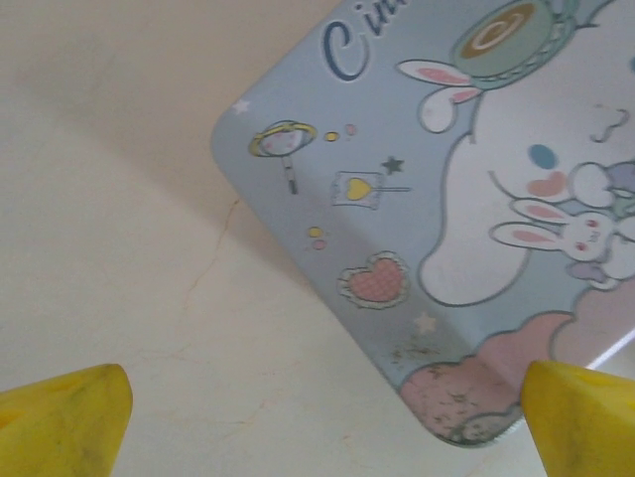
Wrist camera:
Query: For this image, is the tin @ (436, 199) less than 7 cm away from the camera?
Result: nope
